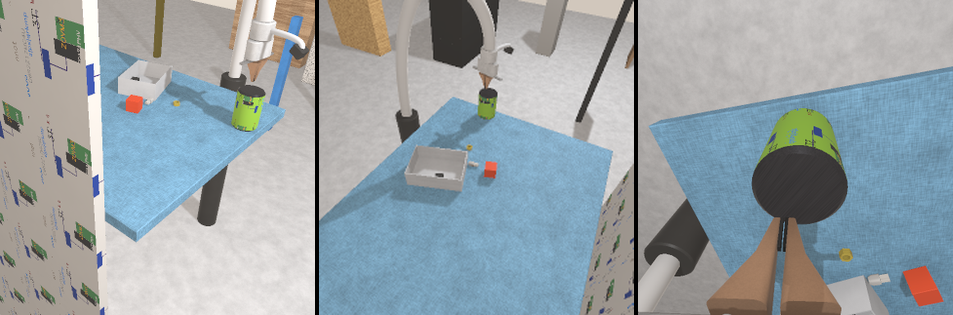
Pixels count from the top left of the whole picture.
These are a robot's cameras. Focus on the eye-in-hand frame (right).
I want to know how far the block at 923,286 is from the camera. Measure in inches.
12.7 in

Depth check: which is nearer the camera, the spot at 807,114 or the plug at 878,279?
the spot at 807,114

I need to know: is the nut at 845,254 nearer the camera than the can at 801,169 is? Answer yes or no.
no

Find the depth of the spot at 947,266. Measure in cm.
34.3 cm

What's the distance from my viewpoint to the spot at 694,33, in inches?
32.2 in

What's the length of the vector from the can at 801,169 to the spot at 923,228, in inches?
10.5 in

